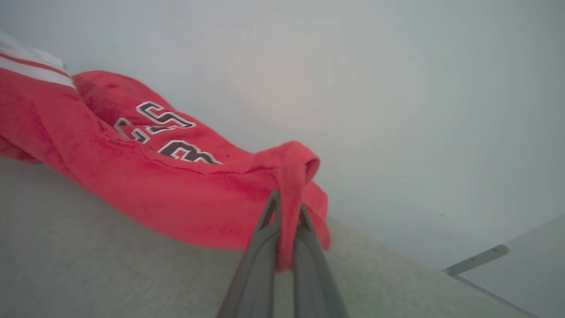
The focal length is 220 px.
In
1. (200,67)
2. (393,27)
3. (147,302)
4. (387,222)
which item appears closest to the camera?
(147,302)

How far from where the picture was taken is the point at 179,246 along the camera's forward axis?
0.678ft

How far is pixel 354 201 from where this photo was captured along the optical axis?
0.39 meters

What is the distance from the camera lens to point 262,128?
350mm

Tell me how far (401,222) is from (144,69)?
0.51m

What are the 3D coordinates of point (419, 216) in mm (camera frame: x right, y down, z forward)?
(225, 97, 355)

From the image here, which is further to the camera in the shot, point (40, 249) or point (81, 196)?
point (81, 196)

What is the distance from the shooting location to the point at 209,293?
185 millimetres

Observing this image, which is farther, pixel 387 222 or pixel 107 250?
pixel 387 222

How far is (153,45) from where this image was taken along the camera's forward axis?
1.047ft

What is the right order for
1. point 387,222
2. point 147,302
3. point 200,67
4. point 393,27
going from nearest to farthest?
1. point 147,302
2. point 393,27
3. point 200,67
4. point 387,222

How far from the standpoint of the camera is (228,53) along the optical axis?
286mm

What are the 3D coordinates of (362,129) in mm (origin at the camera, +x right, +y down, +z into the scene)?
(107, -37, 290)

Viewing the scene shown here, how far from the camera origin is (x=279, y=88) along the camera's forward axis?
293mm

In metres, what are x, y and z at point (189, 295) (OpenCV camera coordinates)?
(-0.077, 0.115, 0.180)

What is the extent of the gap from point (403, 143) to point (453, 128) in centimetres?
5.5

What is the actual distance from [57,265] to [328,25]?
0.33 metres

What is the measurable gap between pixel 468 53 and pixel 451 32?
26 millimetres

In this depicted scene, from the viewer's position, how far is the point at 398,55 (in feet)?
0.72

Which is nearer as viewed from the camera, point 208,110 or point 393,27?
point 393,27

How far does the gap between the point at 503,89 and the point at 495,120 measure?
0.117 feet

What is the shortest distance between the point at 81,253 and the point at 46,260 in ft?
0.08

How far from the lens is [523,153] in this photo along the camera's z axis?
0.23 m
